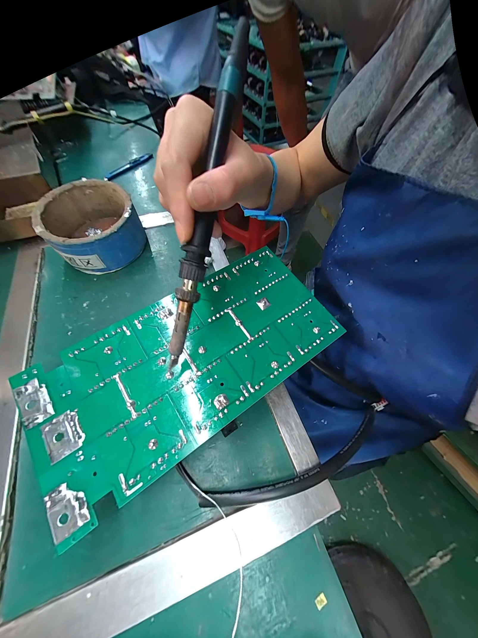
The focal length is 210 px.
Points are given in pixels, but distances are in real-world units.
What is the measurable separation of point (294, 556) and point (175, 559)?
9.4 cm

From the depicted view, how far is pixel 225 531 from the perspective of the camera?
172 mm

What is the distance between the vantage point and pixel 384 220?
0.627ft

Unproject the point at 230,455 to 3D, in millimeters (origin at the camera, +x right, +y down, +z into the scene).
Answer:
(-8, 133, 206)

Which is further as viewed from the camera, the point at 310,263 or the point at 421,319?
the point at 310,263

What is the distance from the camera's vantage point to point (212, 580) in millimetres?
157

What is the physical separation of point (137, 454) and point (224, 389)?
3.26 inches

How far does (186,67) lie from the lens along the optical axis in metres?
0.841

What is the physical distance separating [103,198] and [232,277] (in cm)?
26.3

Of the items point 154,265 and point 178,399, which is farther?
point 154,265

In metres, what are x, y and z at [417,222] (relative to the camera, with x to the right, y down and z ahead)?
(0.139, -0.075, 0.164)

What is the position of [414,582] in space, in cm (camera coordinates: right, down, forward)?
(57.3, 85.8, 69.0)

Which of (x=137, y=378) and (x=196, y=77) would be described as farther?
(x=196, y=77)

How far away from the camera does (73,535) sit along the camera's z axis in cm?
14.4

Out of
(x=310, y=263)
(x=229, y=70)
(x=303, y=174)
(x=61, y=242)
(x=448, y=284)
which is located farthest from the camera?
(x=310, y=263)

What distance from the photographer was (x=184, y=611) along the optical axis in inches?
5.93

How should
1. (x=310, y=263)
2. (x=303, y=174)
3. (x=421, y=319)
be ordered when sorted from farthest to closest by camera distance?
(x=310, y=263)
(x=303, y=174)
(x=421, y=319)

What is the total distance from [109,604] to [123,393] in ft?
0.467

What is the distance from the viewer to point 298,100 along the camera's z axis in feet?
1.958

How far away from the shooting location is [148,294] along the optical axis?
299 mm

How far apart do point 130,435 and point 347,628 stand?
0.208m

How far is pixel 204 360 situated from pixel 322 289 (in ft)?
0.635

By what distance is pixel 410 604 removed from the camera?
65.3cm
